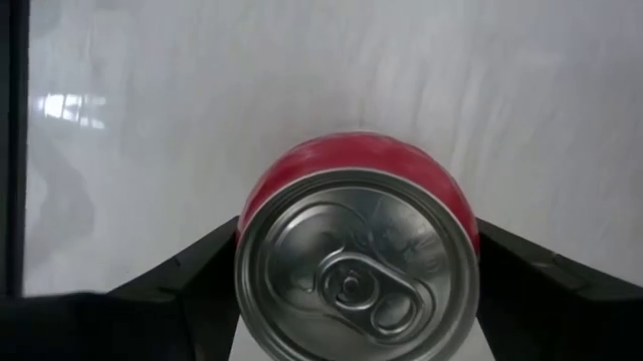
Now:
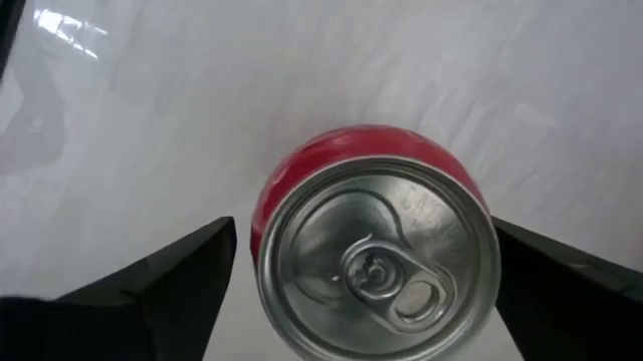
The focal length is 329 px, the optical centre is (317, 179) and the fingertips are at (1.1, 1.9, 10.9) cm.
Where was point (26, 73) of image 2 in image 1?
[44, 161]
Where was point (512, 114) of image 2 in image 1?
[511, 64]
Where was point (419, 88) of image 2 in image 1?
[413, 69]
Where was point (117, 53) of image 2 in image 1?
[118, 117]
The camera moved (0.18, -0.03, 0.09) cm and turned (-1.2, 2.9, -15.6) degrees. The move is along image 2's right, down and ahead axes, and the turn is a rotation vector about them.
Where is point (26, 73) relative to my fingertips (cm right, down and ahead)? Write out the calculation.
Same point in image 1: (44, 161)
Lens distortion: small
Without the rotation = (44, 161) rotated by (1.2, -2.9, 15.6) degrees = (31, 75)
Disparity in x = 31 - 26 = 5 px, too small to triangulate
Depth by eye ≈ 19.5 cm
Right of the camera ≈ -17.5 cm
Down from the camera ≈ -6.4 cm
From the fingertips = (right, down, depth) - fingertips = (-17.5, -6.4, 19.5) - (1.1, 1.9, 10.9) = (-18.6, -8.3, 8.6) cm
Between the fingers? no
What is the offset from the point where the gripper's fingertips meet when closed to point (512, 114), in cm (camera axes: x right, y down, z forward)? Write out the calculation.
Same point in image 1: (511, 64)
Lens distortion: small
Without the rotation = (511, 64) rotated by (1.2, -2.9, 15.6) degrees = (514, 113)
Disparity in x = 514 - 512 = 2 px, too small to triangulate
Depth by eye ≈ 18.6 cm
Right of the camera ≈ 11.2 cm
Down from the camera ≈ -3.7 cm
From the fingertips = (right, down, depth) - fingertips = (11.2, -3.7, 18.6) - (1.1, 1.9, 10.9) = (10.1, -5.6, 7.7) cm
Between the fingers? no
